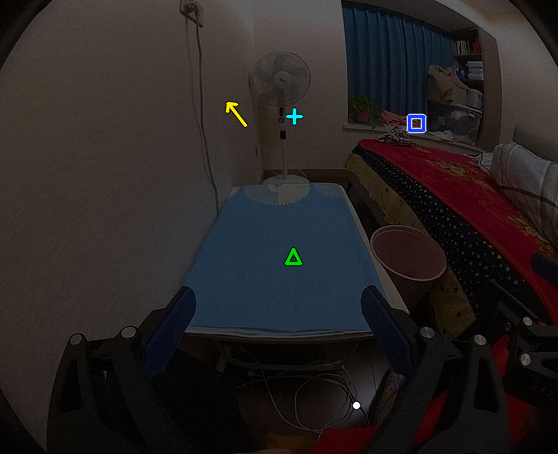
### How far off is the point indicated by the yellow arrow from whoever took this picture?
80.6cm

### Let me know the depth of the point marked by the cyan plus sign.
166.9cm

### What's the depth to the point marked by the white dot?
42.1cm

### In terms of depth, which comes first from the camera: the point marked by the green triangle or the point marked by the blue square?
the point marked by the green triangle

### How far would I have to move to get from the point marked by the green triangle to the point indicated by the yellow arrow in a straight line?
71.7cm

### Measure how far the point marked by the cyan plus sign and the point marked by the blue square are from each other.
124.0cm

